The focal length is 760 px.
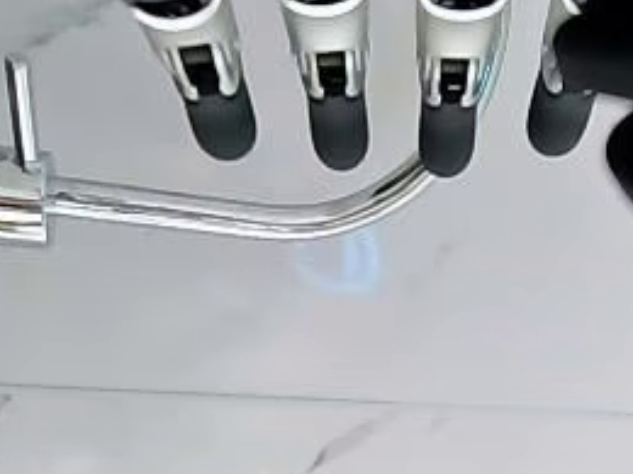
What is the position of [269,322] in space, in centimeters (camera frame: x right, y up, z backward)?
(-3.2, -5.9, -53.3)

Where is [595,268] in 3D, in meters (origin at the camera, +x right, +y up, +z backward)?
(0.211, -0.022, -0.558)

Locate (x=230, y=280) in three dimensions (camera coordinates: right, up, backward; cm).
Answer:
(-5.6, -3.0, -52.7)

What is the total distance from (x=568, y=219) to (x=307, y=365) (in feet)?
0.722

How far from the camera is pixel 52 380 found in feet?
1.705

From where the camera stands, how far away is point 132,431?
53.0 cm

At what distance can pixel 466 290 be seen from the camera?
0.547 m

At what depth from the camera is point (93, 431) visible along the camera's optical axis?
20.72 inches

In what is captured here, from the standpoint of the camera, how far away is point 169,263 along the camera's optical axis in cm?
52.1

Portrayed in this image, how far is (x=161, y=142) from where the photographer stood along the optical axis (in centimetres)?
51.3

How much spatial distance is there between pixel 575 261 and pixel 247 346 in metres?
0.250

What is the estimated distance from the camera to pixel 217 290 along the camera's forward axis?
0.527m

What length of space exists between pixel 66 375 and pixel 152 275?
0.085 meters

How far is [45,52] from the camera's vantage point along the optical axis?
0.501 metres

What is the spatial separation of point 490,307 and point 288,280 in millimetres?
149

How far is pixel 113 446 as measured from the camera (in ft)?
1.736
